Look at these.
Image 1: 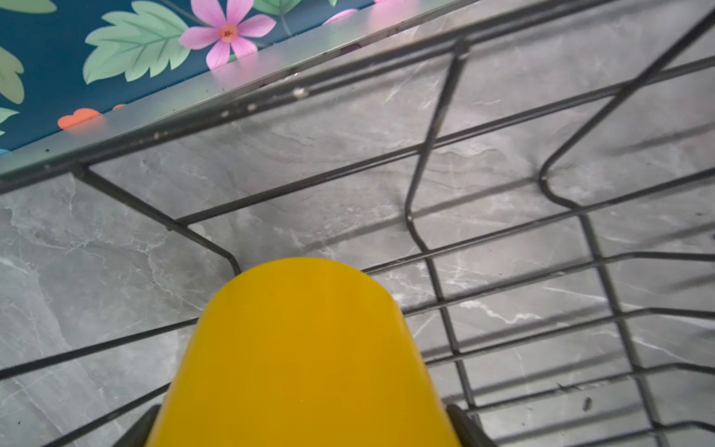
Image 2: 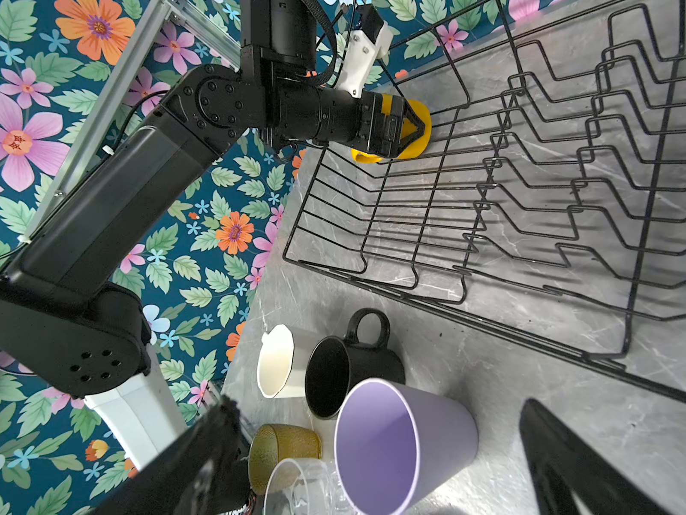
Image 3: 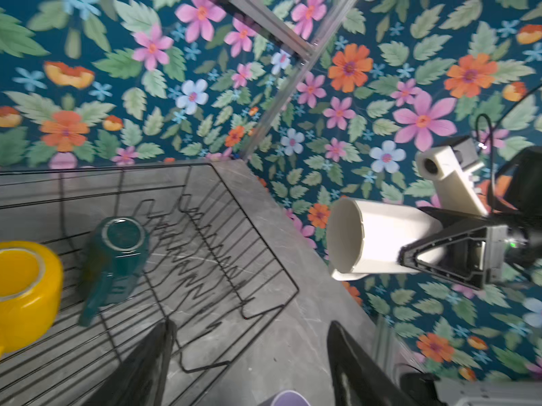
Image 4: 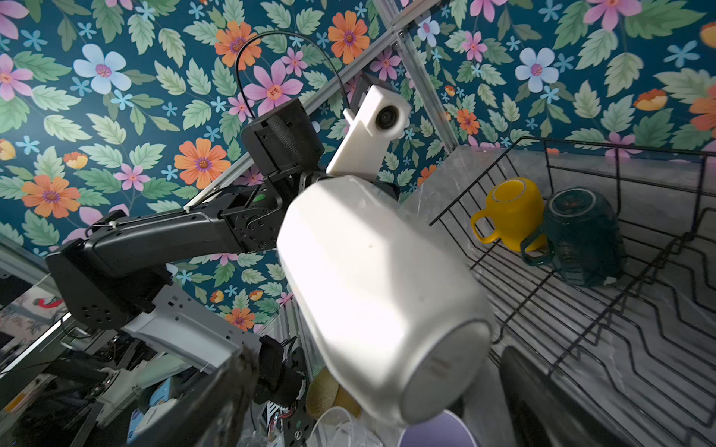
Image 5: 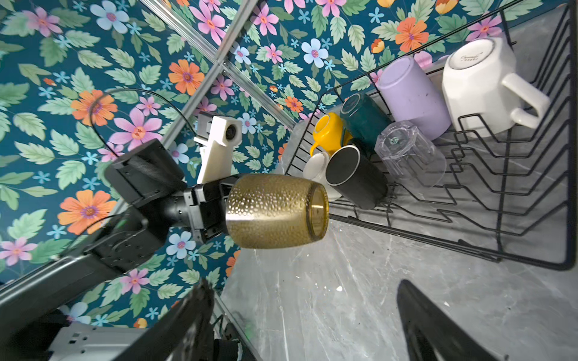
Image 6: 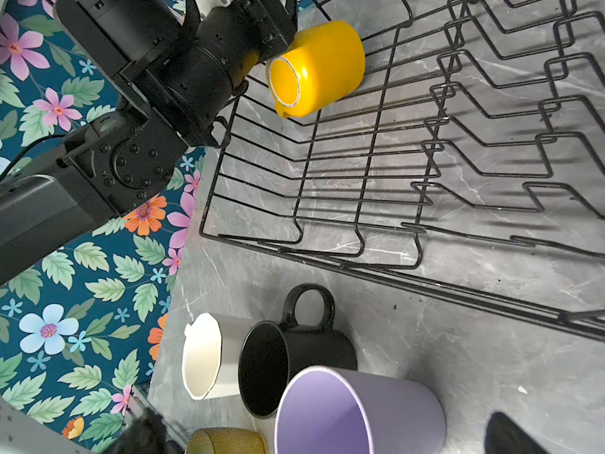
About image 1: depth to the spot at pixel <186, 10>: 18.4 centimetres
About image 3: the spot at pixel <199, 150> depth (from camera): 71.1 centimetres
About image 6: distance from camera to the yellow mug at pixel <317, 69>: 37.1 centimetres
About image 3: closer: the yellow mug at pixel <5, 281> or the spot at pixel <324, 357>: the yellow mug at pixel <5, 281>
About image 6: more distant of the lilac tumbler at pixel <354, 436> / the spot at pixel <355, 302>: the spot at pixel <355, 302>
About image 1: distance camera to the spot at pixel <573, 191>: 20.7 centimetres
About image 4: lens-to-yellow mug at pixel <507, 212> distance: 39.2 centimetres
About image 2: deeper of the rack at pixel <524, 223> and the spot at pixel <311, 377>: the spot at pixel <311, 377>
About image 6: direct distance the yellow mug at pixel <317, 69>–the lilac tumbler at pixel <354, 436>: 33.7 centimetres
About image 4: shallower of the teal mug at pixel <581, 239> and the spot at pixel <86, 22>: the teal mug at pixel <581, 239>
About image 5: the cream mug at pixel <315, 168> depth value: 44.8 centimetres
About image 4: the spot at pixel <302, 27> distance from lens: 65.4 centimetres
